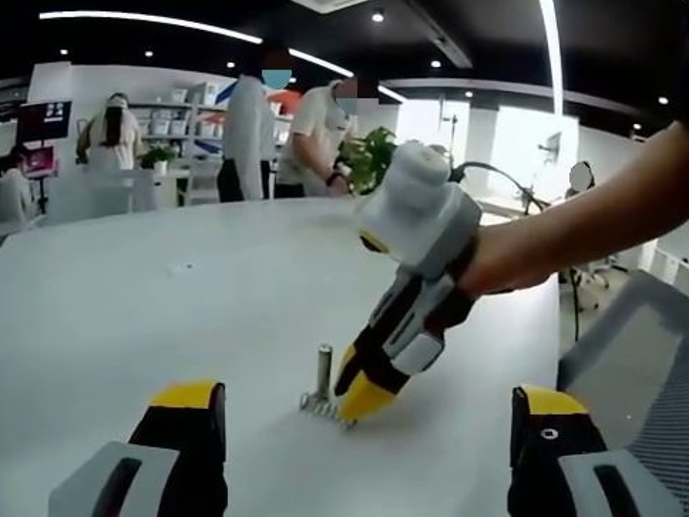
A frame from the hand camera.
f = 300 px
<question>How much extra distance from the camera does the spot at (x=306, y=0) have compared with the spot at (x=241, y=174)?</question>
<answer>75 cm.</answer>
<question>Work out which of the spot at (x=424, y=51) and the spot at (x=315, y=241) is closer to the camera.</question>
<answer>The spot at (x=315, y=241).</answer>
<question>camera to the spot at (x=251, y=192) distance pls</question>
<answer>139 cm.</answer>
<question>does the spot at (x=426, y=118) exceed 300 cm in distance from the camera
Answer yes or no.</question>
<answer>Yes.</answer>
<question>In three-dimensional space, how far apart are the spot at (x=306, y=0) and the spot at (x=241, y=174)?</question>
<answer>221 cm.</answer>
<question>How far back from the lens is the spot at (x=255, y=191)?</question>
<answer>140 cm.</answer>
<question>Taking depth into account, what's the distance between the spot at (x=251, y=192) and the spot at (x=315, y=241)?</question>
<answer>78 cm.</answer>
